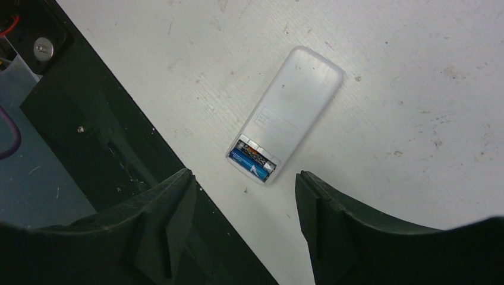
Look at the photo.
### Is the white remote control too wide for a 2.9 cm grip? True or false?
true

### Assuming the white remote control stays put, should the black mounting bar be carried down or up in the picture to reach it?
up

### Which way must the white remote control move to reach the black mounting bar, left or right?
left

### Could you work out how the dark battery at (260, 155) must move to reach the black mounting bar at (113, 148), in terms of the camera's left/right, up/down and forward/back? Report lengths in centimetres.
left by 17.3 cm, up by 0.6 cm and forward by 5.5 cm

